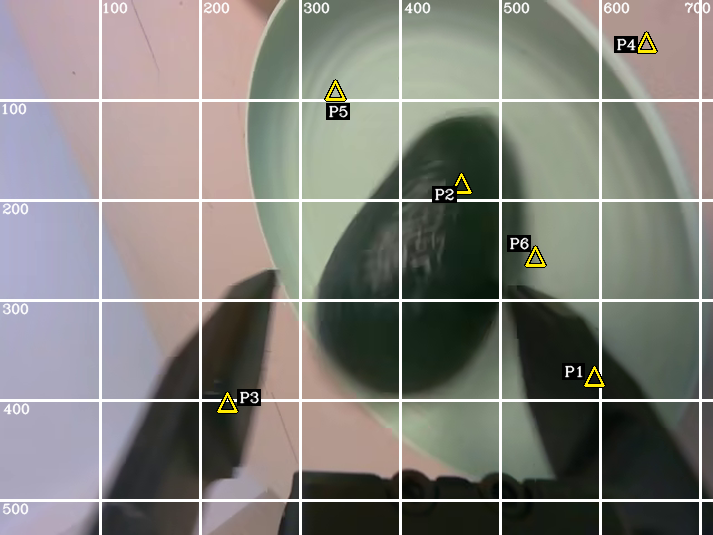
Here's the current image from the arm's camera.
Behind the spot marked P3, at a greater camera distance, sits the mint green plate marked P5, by 8.7 centimetres.
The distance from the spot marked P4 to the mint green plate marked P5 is 10.6 centimetres.
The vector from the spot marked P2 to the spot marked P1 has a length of 5.2 centimetres.
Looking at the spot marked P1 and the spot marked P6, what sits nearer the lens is the spot marked P1.
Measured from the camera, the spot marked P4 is 9.6 centimetres away.
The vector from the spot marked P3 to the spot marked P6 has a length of 10.0 centimetres.
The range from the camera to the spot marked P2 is 10.8 centimetres.
